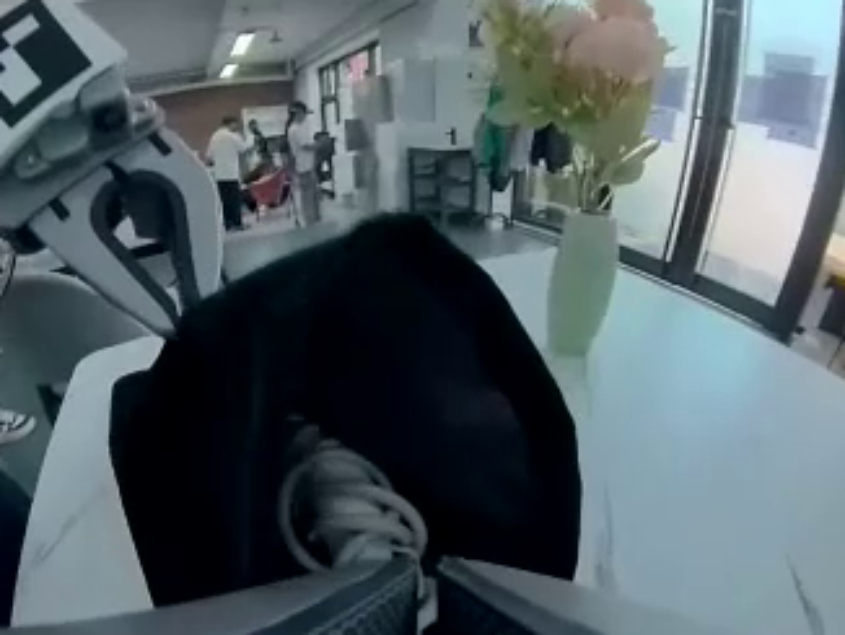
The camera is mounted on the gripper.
How broad is the vase?
1) 5.2 centimetres
2) 3.0 centimetres
3) 1.7 centimetres
-> 1) 5.2 centimetres
How far into the scene is the vase, counting from the camera?
1) 130.7 centimetres
2) 30.2 centimetres
3) 62.9 centimetres
-> 2) 30.2 centimetres
